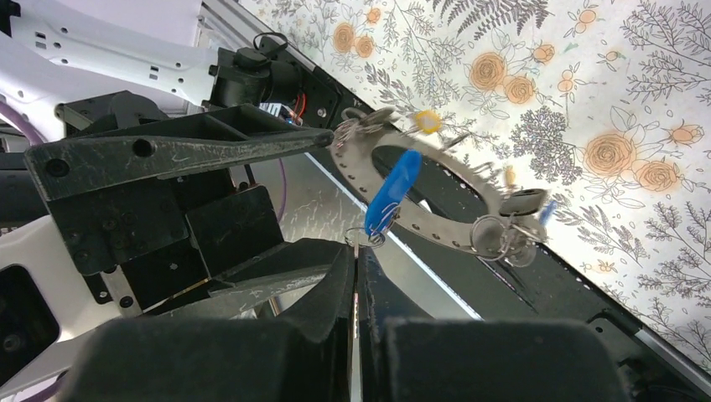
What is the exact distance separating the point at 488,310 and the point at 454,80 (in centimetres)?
27.8

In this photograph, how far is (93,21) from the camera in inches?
15.54

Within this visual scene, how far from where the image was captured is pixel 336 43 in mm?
516

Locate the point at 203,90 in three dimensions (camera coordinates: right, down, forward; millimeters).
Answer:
(-198, -146, 458)

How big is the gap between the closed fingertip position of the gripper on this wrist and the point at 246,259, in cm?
8.4

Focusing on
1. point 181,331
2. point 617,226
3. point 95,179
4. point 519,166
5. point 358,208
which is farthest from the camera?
point 358,208

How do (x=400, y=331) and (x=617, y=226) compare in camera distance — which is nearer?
(x=400, y=331)

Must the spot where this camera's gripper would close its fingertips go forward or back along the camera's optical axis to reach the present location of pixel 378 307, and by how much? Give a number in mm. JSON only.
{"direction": "back", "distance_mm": 69}

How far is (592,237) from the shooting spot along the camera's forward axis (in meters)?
0.360

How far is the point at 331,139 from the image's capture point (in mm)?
153

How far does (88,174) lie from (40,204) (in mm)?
91

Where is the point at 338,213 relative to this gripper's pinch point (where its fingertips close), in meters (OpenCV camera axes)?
(-0.032, -0.004, 0.423)

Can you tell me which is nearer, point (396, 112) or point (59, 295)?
point (59, 295)

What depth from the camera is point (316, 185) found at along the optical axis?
0.592 meters

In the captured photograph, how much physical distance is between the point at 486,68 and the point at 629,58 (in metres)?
0.127

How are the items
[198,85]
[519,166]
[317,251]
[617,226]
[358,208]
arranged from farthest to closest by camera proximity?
1. [358,208]
2. [198,85]
3. [519,166]
4. [617,226]
5. [317,251]

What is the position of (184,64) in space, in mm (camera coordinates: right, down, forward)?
(-209, -170, 433)

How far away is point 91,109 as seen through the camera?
0.909ft

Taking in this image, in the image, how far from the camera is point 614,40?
320 millimetres

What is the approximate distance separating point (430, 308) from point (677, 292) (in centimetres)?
26.3

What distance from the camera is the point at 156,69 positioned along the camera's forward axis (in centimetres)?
42.5

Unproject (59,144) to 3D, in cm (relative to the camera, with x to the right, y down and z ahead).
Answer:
(-12.1, -2.5, 14.5)

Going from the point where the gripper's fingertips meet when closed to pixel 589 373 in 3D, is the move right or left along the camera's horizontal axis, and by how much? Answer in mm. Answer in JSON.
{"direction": "right", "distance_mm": 20}

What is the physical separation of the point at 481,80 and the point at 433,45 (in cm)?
7.5

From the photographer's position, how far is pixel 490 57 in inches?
15.33

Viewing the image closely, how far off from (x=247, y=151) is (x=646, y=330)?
0.405 m

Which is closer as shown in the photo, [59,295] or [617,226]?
[59,295]
